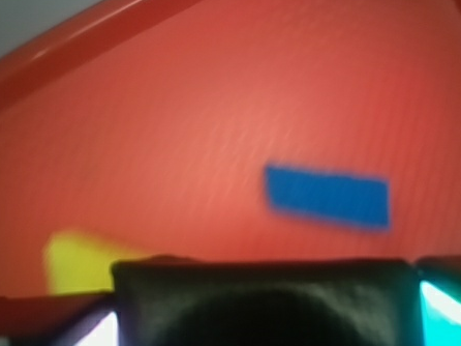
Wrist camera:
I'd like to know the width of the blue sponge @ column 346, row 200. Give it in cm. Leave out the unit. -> 2.5
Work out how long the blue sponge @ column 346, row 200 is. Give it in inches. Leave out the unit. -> 2.6
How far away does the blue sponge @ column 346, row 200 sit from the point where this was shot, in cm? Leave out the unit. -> 18.3
